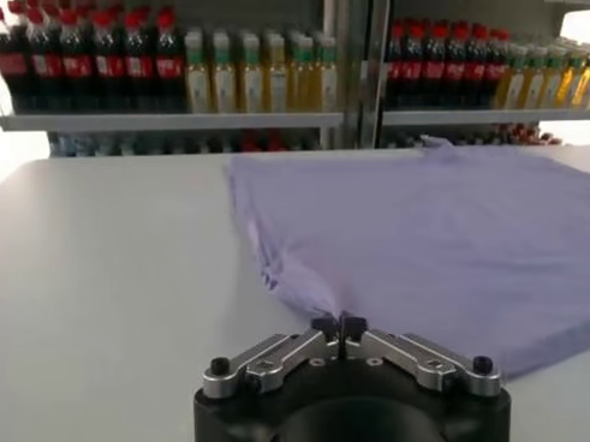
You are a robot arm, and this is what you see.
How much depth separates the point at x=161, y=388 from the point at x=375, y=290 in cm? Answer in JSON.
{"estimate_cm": 8.8}
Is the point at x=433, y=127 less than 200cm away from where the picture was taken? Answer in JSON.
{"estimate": true}
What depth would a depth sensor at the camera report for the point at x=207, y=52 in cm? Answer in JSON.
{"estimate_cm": 106.0}
